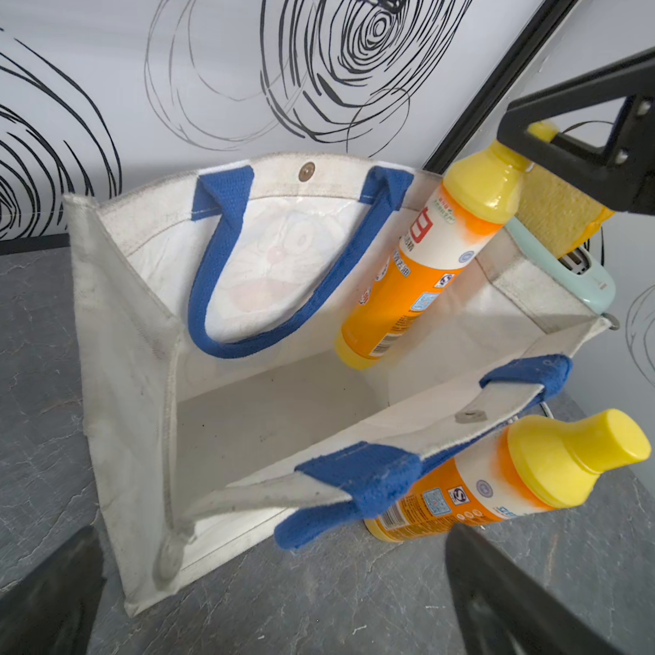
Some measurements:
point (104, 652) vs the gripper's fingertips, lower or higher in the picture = lower
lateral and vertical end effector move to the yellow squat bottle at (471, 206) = right by 13.3cm / up by 4.8cm
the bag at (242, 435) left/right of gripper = left
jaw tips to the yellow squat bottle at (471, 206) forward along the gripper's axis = 19.2cm
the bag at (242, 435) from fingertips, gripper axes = left by 3.1cm / down by 16.7cm / forward by 22.4cm
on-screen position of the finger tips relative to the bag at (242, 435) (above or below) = below
